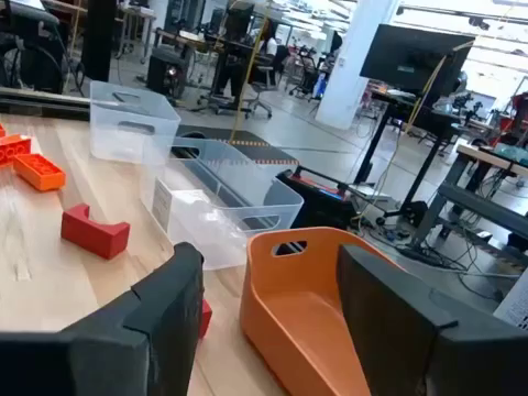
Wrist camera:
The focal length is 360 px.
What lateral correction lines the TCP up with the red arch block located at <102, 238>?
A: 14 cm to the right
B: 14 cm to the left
B
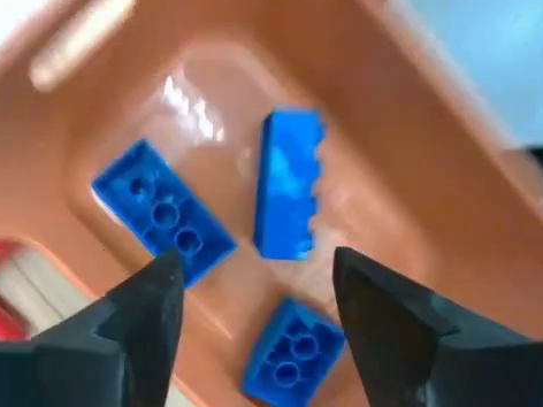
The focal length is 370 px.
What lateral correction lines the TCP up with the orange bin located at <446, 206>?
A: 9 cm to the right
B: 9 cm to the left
A
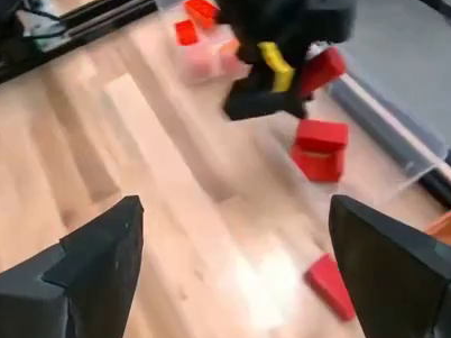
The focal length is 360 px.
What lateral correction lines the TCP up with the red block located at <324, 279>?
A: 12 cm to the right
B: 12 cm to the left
A
